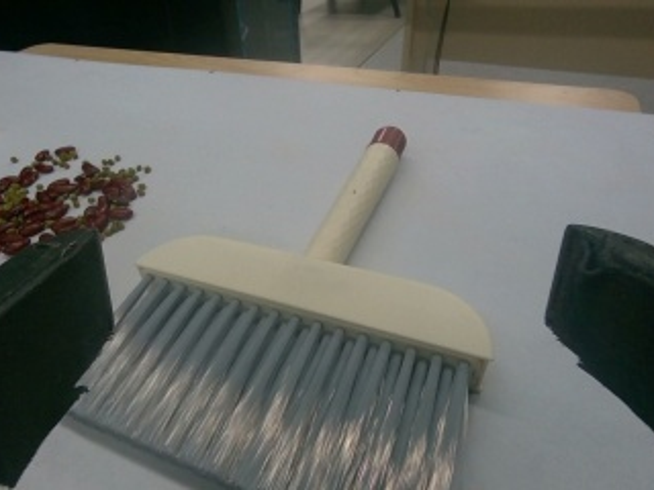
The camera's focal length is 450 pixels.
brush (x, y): x=313, y=337
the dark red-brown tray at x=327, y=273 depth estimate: dark red-brown tray not found
